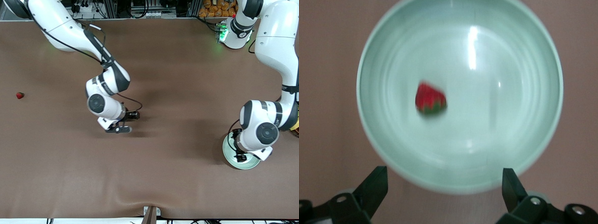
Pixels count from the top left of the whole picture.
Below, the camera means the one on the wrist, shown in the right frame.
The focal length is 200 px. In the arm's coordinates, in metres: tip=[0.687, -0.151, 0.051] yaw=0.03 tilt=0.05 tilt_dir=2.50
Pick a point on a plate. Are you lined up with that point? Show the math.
Plate: at (537, 47)
Spot straight below the gripper: (449, 161)
Gap right in the picture ≈ 0.090 m
Gap up in the picture ≈ 0.116 m
Picture right, in the arm's axes = (cos(yaw), sin(yaw)) = (cos(0.03), sin(0.03)) = (1.000, 0.030)
Picture up, in the arm's axes = (-sin(yaw), cos(yaw)) = (-0.030, 1.000)
Move = gap right × picture right + gap up × picture up = 0.090 × (1.000, 0.030) + 0.116 × (-0.030, 1.000) = (0.087, 0.119) m
Goal = tip + move = (0.687, -0.151) + (0.087, 0.119) = (0.774, -0.032) m
Distance to move = √(0.087² + 0.119²) = 0.147 m
Lined up (within 0.02 m)? 0.147 ≥ 0.02, so no
